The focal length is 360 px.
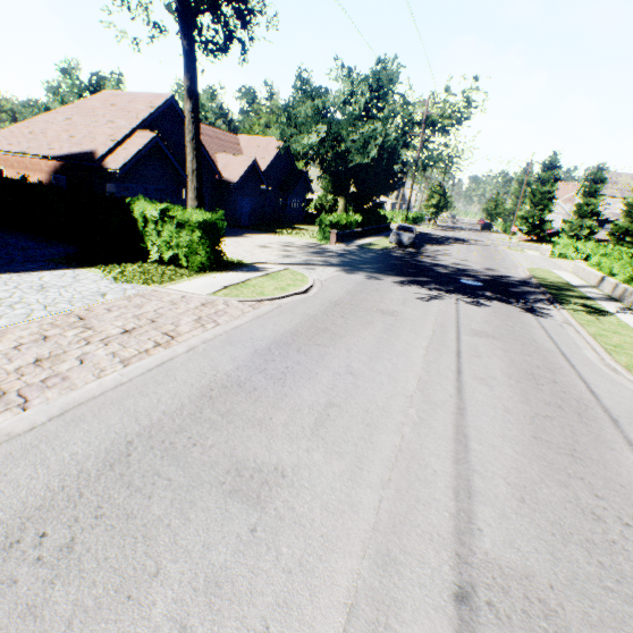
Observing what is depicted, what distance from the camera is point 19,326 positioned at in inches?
296

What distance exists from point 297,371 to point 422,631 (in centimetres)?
443

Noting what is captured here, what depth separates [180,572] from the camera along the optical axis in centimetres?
328

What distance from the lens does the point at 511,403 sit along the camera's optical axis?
6.83 meters

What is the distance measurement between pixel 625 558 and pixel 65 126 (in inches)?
1105

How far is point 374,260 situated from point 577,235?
145 ft

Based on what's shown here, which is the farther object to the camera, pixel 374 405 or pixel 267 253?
pixel 267 253

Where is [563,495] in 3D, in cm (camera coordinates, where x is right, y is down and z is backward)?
(318, 230, -472)

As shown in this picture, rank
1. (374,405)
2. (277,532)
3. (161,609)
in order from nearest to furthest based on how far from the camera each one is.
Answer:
(161,609) < (277,532) < (374,405)

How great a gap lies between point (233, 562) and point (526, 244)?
54163 mm

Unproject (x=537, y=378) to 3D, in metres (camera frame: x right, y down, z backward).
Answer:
(4.88, 1.36, -8.03)

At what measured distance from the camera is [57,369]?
604 cm

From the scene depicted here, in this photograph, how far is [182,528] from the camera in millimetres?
3685

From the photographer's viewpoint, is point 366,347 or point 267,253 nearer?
point 366,347

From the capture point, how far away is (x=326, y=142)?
93.5 feet

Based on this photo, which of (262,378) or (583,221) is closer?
(262,378)

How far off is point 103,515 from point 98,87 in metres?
101

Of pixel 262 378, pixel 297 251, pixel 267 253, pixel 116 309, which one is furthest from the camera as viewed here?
pixel 297 251

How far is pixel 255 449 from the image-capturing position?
16.0 feet

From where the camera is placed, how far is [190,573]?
3.29 meters

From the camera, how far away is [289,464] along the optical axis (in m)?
4.69

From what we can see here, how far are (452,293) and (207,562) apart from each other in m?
13.9

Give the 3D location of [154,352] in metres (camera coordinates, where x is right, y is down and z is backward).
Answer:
(-3.13, 0.69, -7.08)
